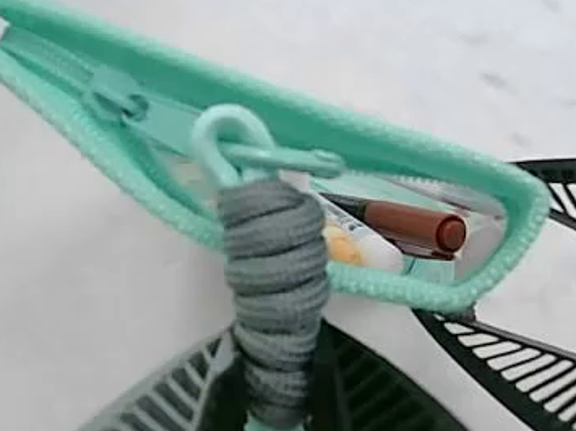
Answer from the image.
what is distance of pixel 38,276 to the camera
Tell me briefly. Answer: Close to 0.381m.
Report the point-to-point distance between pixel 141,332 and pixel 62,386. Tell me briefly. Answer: Roughly 0.048m in a straight line.
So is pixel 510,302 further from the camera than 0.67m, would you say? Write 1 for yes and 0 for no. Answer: 0
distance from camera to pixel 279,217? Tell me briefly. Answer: Around 0.118m.
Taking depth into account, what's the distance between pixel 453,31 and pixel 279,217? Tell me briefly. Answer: ~0.268m
